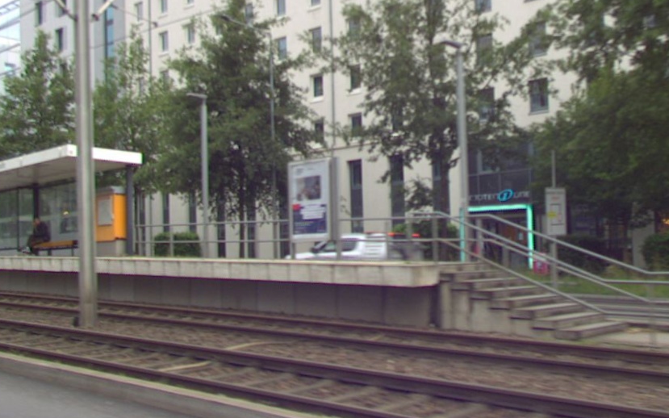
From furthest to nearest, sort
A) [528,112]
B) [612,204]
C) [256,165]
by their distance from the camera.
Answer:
[528,112] > [256,165] > [612,204]

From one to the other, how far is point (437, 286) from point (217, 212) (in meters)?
29.7

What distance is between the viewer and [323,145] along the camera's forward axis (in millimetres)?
40302

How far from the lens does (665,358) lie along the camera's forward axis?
9823 mm

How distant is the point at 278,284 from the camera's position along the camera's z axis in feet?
55.2

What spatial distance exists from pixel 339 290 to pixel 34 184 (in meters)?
16.2

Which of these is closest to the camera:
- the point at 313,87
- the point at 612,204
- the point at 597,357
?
the point at 597,357

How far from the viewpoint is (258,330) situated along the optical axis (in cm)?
1453

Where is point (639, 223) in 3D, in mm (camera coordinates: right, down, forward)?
(12472, 556, 32480)

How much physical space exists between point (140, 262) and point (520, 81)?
18.1 m

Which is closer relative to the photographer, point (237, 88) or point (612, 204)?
point (612, 204)

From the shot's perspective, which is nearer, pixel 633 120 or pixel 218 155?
pixel 633 120

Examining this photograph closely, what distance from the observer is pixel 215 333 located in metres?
13.5

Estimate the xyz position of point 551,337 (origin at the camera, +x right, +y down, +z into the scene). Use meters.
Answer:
(3.39, 1.95, 12.40)

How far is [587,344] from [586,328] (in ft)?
3.00

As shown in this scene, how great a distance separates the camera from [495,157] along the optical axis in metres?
32.5

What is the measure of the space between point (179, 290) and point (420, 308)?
7219mm

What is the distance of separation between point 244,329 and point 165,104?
27.9m

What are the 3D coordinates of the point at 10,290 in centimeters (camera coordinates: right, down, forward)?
(-1013, 247, 2556)

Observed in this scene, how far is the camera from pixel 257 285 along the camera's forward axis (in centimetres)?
1731

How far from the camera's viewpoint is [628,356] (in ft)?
33.2

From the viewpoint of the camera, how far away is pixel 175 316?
16.8 metres

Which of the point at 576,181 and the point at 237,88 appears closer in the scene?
the point at 576,181
